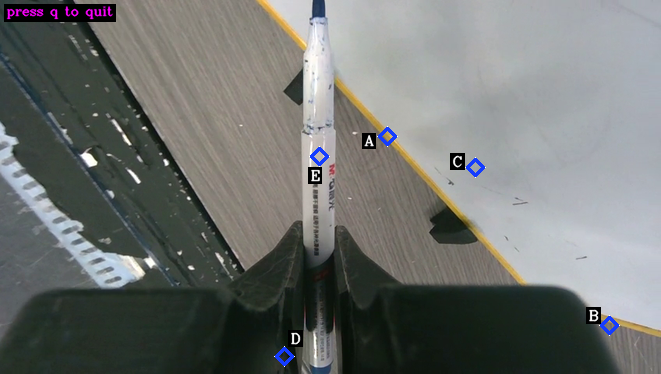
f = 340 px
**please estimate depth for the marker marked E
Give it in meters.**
Roughly 0.096 m.

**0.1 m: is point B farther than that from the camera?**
Yes.

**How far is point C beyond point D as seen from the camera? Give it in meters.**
Roughly 0.107 m.

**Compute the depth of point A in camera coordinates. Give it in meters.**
Roughly 0.203 m.

